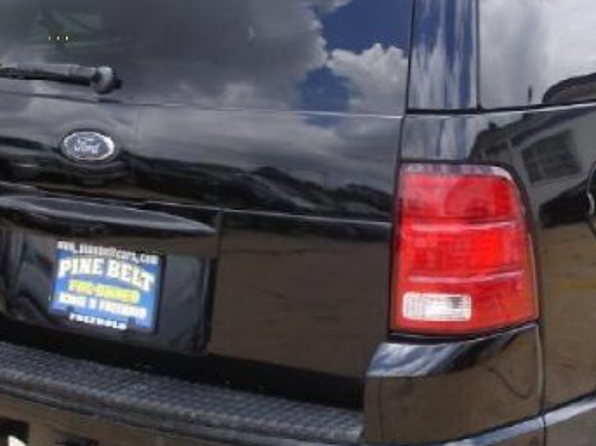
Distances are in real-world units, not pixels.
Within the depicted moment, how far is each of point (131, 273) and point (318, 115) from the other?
23.2 inches

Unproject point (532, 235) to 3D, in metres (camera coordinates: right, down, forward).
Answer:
(0.47, 0.02, 2.63)

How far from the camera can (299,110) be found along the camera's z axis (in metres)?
2.71

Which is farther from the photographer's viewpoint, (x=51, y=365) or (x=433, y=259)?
(x=51, y=365)

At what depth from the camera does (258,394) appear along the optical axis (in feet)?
9.27

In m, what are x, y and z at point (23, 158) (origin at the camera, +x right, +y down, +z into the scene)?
(-0.63, -0.15, 3.09)

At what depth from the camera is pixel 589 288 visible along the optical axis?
2.77 m

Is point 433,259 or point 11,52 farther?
point 11,52

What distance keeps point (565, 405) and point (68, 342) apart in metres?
1.16

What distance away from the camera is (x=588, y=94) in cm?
284

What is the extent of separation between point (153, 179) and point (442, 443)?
845mm

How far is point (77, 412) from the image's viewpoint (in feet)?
9.57

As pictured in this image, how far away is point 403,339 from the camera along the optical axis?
2609mm

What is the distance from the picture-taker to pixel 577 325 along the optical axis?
9.03ft

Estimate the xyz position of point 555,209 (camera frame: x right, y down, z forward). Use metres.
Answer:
(0.53, -0.03, 2.69)

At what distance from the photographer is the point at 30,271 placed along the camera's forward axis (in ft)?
10.3

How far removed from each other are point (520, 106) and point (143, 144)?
2.69 feet

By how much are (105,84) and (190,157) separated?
31cm

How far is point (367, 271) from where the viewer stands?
2.62m

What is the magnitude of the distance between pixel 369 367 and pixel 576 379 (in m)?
0.47
